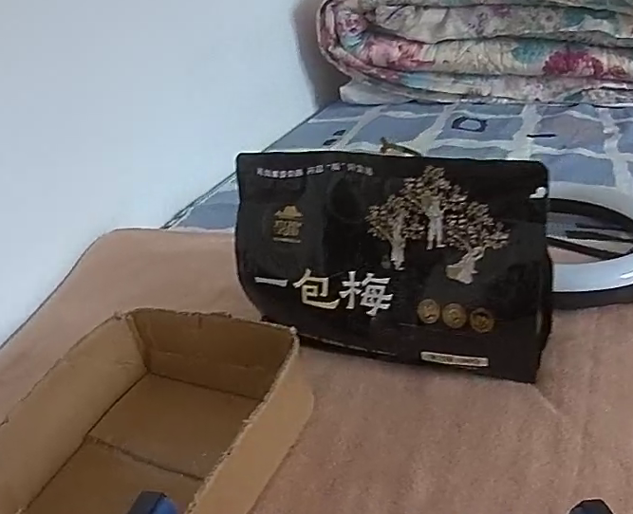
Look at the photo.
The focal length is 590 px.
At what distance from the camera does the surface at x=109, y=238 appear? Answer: 682 mm
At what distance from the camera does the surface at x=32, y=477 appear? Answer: 354 mm
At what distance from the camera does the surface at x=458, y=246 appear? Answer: 378 mm
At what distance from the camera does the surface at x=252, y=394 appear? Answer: 407 mm
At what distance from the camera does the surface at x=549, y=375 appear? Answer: 380 mm
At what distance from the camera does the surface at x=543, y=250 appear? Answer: 343 mm
